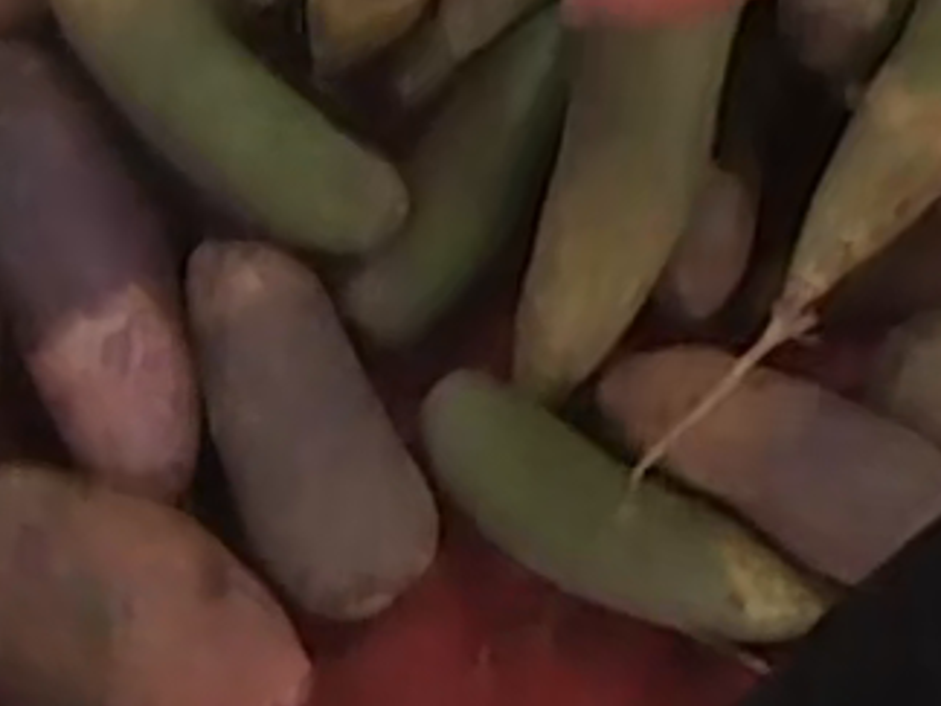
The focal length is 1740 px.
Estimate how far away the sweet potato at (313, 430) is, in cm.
67.3
